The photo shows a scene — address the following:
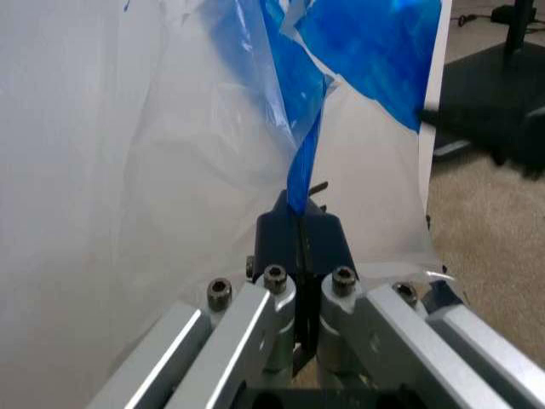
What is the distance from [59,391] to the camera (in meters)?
0.323

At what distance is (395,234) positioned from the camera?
0.652 metres

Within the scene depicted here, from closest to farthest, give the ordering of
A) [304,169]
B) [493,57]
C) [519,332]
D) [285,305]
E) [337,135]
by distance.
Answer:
[285,305]
[304,169]
[337,135]
[519,332]
[493,57]

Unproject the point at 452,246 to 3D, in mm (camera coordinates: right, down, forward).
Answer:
(473, 77, 706)

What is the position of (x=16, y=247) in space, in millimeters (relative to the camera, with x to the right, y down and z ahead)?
(-234, 28, 256)

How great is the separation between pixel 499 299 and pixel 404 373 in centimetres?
72.1

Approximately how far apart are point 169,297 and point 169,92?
196 mm

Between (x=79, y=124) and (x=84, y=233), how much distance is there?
85 millimetres

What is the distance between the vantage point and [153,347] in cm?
6.8

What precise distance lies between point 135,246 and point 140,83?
13.7 cm

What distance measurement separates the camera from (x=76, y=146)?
0.257m

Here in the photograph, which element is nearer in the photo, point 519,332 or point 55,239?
point 55,239

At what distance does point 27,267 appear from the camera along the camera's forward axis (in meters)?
0.266

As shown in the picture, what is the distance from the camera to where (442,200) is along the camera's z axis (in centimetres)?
81.3

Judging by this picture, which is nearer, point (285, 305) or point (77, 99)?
point (285, 305)

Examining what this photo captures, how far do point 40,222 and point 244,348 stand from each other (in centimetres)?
28.7

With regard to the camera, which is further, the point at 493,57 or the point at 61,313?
the point at 493,57

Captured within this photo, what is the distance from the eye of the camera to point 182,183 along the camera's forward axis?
12.69 inches

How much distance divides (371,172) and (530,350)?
0.398 m

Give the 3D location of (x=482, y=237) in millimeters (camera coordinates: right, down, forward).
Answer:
(548, 58, 702)

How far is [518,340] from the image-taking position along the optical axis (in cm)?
54.0

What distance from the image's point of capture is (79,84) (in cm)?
24.3

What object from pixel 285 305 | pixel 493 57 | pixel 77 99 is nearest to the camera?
pixel 285 305
